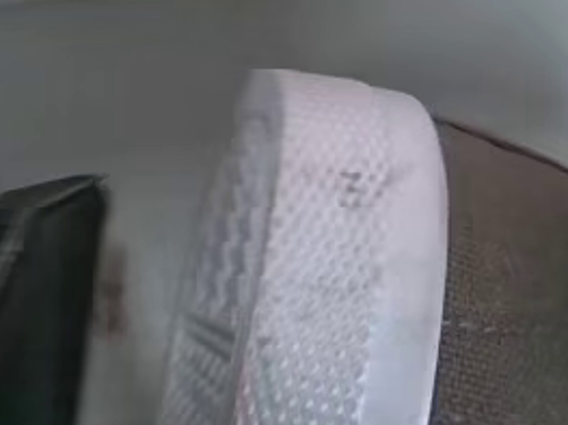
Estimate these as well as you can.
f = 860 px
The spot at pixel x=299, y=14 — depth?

12.6 centimeters

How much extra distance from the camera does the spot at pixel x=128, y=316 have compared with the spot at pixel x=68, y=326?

2.8 centimeters

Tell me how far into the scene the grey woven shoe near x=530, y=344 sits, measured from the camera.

10.6 centimeters

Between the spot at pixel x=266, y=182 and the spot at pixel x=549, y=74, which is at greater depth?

The spot at pixel x=549, y=74

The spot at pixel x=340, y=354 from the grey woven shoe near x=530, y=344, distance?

3.9 centimeters

